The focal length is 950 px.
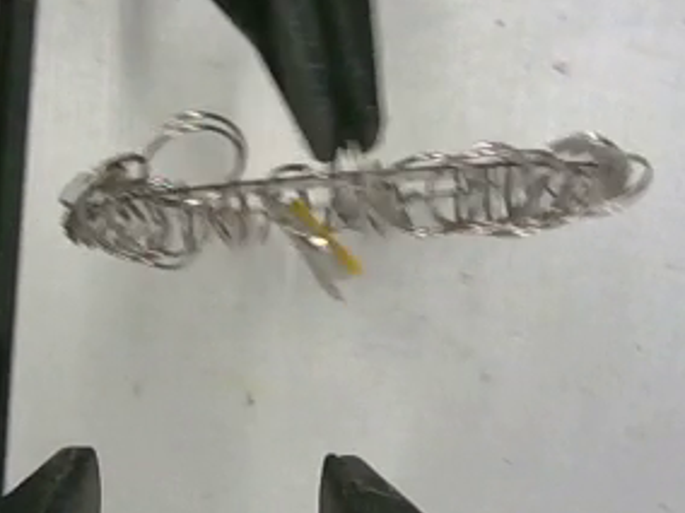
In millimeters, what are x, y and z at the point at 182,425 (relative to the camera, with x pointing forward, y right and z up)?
(411, -71, -75)

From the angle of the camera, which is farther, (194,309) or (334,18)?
(194,309)

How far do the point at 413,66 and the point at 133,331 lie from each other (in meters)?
0.163

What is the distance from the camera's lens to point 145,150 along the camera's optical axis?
1.338 ft

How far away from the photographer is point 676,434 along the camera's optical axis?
1.366 ft

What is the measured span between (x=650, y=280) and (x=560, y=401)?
0.203 feet

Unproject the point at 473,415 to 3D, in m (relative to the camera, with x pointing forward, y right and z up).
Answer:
(0.414, 0.056, -0.069)

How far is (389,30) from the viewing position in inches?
16.18

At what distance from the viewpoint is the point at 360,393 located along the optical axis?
1.354 ft

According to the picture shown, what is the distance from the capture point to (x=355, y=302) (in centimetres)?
41.2

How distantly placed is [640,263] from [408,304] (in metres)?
0.097

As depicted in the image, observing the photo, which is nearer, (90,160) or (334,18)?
(334,18)

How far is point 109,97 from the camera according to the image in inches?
16.07

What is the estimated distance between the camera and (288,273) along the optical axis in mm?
411

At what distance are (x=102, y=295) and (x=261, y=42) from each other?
9.69 inches

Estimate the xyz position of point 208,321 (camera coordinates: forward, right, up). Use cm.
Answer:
(41.0, -5.9, -2.8)

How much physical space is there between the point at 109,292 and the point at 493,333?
0.166 metres

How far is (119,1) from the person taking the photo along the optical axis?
16.06 inches

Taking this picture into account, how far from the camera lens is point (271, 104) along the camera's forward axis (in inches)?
16.14

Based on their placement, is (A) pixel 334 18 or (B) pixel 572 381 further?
(B) pixel 572 381

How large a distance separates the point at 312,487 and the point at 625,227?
6.77 inches
